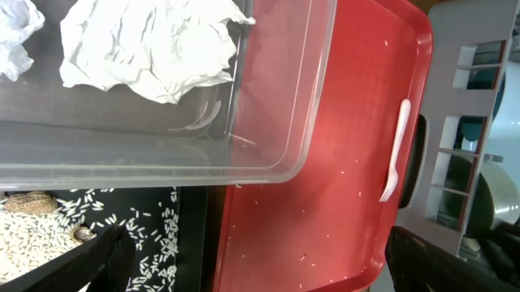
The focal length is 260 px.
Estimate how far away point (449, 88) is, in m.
0.366
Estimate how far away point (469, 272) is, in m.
0.062
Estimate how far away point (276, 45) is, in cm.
20.1
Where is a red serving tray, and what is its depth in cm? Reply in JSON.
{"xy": [317, 217], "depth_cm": 33.3}
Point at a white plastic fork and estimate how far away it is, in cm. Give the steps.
Pixel: (392, 179)
Opposite edges: (386, 200), (408, 100)
Span in the image = √((408 - 386)² + (200 - 100)²) = 102 px
Real span ≈ 15.3 cm
Distance from the camera = focal length × real span / span in the image = 260 × 15.3 / 102 = 39.0 cm
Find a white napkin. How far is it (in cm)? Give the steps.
Pixel: (152, 45)
Opposite edges: (64, 51), (236, 51)
Span in the image = 236 - 64 = 172 px
Real span ≈ 11.8 cm
Distance from the camera = focal length × real span / span in the image = 260 × 11.8 / 172 = 17.8 cm
